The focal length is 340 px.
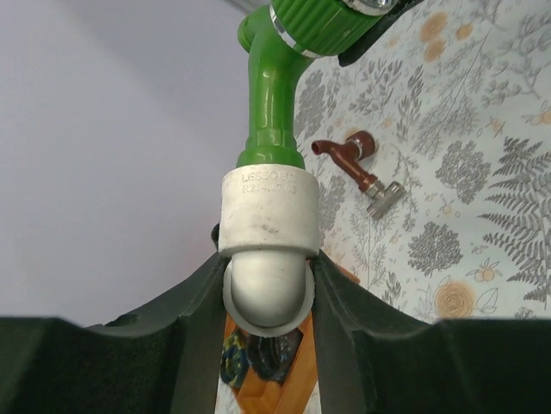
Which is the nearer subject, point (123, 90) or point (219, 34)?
point (123, 90)

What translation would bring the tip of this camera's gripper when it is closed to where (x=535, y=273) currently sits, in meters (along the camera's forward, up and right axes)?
(0.130, -0.034, 0.222)

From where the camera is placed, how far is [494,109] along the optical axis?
1.136 ft

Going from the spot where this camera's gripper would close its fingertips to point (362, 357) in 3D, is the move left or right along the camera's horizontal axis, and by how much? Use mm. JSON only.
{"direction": "right", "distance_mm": 18}

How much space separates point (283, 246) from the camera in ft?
0.375

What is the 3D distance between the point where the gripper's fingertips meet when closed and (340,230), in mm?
354

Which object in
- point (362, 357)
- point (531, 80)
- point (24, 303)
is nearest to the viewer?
point (362, 357)

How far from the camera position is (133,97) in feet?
2.277

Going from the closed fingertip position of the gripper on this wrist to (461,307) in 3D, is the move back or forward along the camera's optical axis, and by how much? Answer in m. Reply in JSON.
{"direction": "forward", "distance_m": 0.173}

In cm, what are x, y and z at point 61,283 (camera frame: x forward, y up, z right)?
(60.2, -13.0, -39.3)

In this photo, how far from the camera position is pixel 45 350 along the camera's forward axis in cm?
3.3

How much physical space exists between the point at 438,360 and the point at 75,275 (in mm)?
706

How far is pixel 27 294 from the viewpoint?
0.574 metres

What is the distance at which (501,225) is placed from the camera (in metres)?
0.311

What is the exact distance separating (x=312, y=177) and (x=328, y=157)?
44.2 centimetres

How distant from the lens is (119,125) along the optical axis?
675mm

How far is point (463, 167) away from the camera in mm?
357

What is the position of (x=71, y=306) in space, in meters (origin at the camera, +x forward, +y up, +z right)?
(0.608, -0.174, -0.377)

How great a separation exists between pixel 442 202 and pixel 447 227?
0.030 meters

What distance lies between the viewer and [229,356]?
0.531 m

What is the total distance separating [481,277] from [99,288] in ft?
2.062

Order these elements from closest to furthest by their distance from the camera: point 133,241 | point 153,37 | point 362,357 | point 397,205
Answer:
point 362,357 → point 397,205 → point 133,241 → point 153,37

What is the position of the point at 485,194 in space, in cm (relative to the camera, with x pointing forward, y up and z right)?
(33.2, 1.7, 20.8)

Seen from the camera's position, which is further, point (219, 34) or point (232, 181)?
point (219, 34)

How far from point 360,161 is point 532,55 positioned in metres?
0.225

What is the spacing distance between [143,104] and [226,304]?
2.286 feet

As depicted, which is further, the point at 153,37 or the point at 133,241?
the point at 153,37
